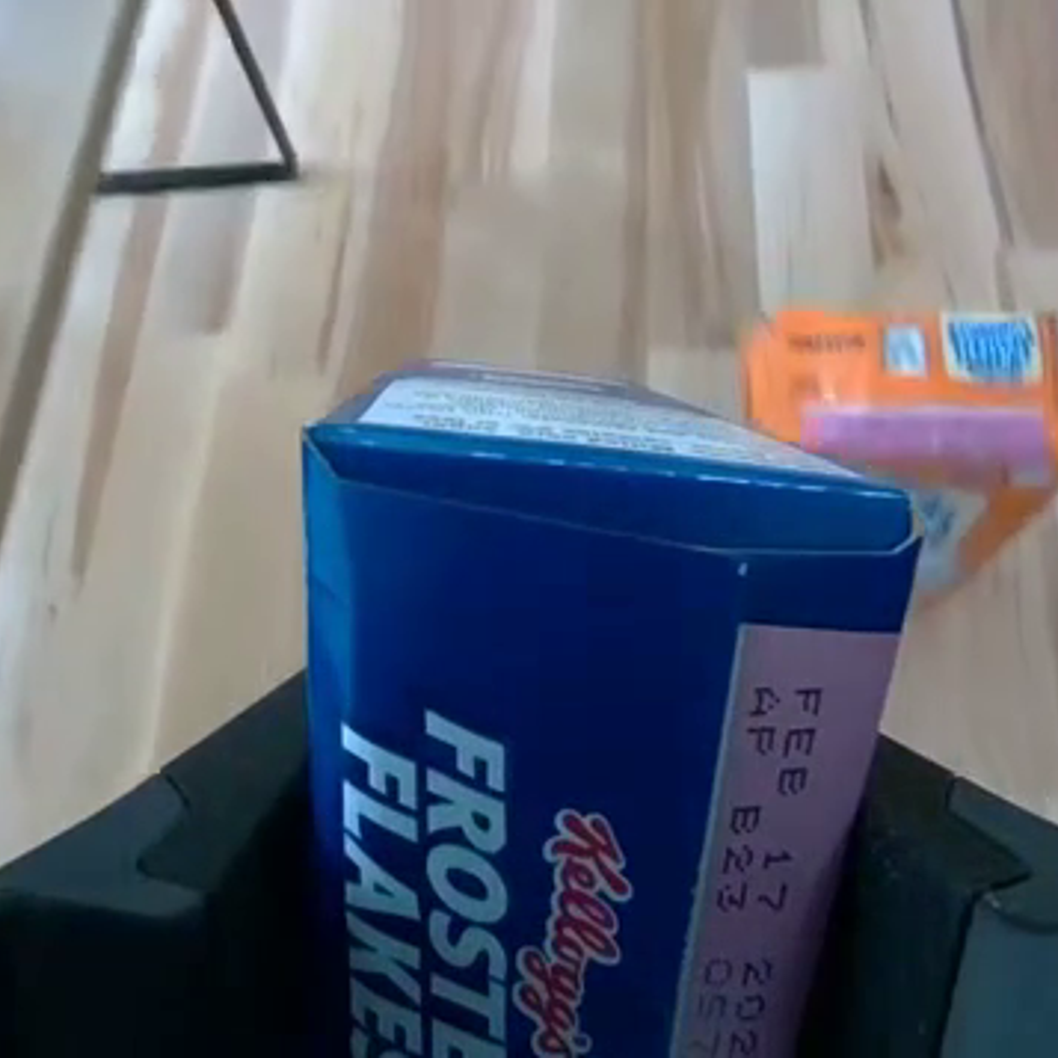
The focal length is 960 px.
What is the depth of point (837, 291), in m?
0.38
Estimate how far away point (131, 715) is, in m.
0.36
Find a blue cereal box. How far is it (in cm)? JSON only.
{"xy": [609, 736], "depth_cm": 6.5}
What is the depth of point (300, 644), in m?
0.37
